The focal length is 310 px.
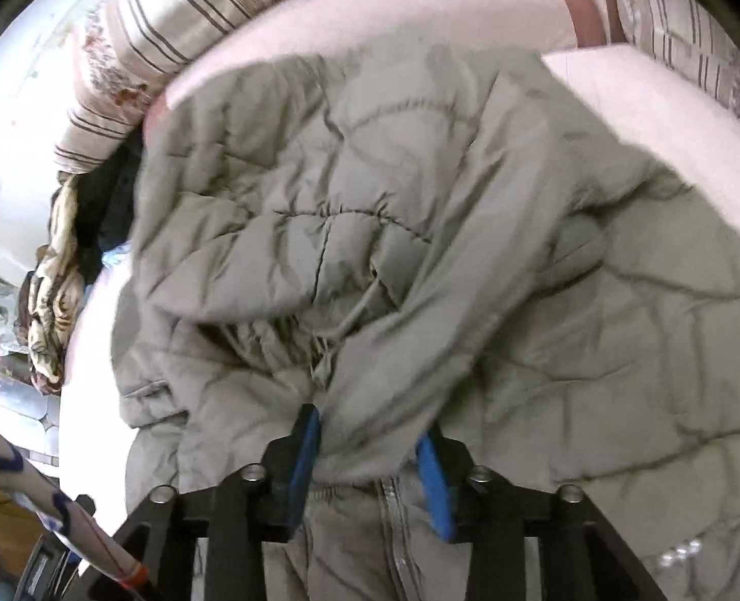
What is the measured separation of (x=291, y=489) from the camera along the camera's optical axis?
0.220 feet

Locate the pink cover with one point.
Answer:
(640,103)

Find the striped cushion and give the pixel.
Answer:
(130, 57)

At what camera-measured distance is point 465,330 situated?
98 mm

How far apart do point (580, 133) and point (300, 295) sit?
178 millimetres

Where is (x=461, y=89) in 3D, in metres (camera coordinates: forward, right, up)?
(0.125, 0.045, 0.106)

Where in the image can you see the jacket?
[421, 225]

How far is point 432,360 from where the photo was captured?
96mm

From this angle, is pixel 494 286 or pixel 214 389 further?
pixel 214 389

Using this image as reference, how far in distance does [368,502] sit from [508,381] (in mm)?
86

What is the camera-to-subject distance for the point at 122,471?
0.245m

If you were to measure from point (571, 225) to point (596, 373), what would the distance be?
0.067 metres

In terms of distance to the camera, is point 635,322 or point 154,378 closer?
point 635,322

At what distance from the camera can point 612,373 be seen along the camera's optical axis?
0.101 m

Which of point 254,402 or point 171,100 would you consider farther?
point 171,100

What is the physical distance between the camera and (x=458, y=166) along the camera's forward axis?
11.8 cm

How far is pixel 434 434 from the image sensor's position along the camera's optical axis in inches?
3.67

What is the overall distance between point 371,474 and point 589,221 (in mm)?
150

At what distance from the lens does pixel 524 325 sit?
13.2cm

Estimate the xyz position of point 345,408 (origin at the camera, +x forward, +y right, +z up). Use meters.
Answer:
(0.103, -0.008, -0.037)
